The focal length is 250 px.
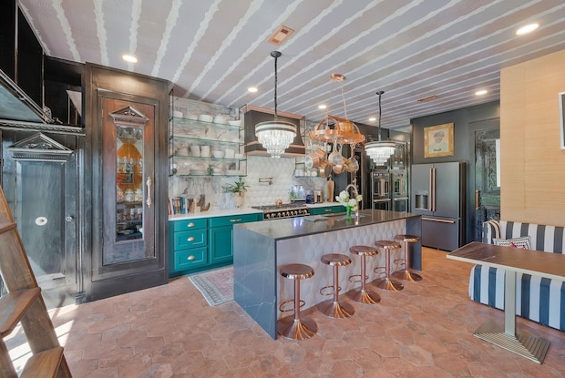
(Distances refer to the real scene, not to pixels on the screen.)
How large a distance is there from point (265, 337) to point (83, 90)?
3.42 meters

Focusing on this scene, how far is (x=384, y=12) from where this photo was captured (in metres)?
2.09

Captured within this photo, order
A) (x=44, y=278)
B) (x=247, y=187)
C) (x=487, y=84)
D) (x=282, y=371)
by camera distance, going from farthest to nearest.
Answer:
(x=247, y=187) → (x=487, y=84) → (x=44, y=278) → (x=282, y=371)

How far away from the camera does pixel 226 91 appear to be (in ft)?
12.9

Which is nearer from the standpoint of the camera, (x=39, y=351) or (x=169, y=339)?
(x=39, y=351)

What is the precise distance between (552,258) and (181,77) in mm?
4412

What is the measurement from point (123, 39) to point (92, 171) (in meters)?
1.55

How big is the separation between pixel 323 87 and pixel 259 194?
2.41 m

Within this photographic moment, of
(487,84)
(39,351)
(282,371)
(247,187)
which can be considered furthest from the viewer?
(247,187)

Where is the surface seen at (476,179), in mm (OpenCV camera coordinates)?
(3732, -175, 4880)

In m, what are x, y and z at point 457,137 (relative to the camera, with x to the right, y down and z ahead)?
(3.52, -1.03, 5.11)

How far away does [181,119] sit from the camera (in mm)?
4207

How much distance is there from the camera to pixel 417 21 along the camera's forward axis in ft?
7.27

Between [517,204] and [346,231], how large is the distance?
7.16ft

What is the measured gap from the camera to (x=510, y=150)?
10.7 ft

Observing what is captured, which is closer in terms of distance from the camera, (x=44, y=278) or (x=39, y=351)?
(x=39, y=351)

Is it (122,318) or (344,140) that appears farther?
(344,140)

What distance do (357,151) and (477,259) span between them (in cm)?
414

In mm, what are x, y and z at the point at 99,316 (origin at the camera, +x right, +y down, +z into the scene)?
(-1934, 1351, 2674)

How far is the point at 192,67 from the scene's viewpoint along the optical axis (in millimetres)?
3107

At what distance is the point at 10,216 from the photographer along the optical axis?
1149 mm

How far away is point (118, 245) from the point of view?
10.4 feet

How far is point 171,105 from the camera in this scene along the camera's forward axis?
4.05m
